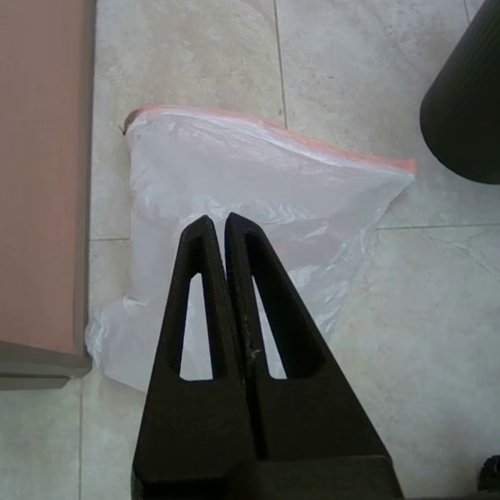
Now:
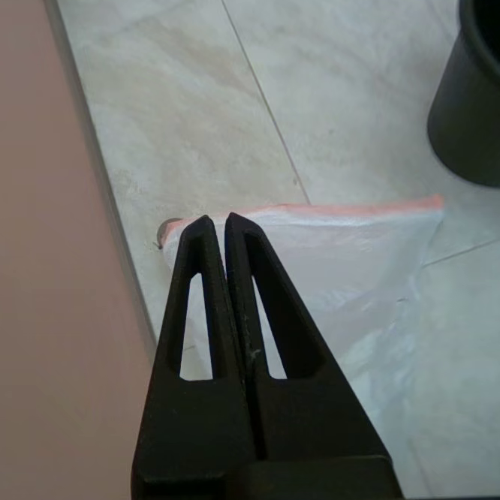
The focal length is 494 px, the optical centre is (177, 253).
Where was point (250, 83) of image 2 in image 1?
[267, 6]
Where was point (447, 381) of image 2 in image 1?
[363, 342]
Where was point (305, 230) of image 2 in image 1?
[276, 151]
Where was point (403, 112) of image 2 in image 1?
[405, 82]
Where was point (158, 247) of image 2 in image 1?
[122, 131]
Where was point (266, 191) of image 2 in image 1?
[249, 113]
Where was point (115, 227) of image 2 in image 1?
[85, 93]
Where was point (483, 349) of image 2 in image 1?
[407, 321]
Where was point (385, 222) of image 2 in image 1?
[356, 168]
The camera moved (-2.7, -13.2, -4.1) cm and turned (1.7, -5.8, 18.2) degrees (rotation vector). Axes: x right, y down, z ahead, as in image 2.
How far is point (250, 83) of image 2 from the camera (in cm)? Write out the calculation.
In image 1: (267, 6)
Lens distortion: small
Without the rotation = (267, 6) rotated by (-1.7, 5.8, -18.2) degrees = (237, -3)
Shift in y = -3 - 83 = -86 px
Pixels from centre = -3 - 253 = -256 px
Depth = (focal length × move down - pixels from centre × move ahead) / shift = (494 × (-13.2) - (-256) × (-4.1)) / (-86) = (-6520.8 - 1049.6) / (-86) = -7570.4 / (-86) = 88.0 cm
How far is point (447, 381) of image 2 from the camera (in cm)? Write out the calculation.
In image 1: (363, 342)
Lens distortion: small
Without the rotation = (363, 342) rotated by (-1.7, 5.8, -18.2) degrees = (445, 287)
Shift in y = 287 - 381 = -94 px
Pixels from centre = 287 - 253 = 34 px
Depth = (focal length × move down - pixels from centre × move ahead) / shift = (494 × (-13.2) - 34 × (-4.1)) / (-94) = (-6520.8 - (-139.4)) / (-94) = -6381.4 / (-94) = 67.9 cm
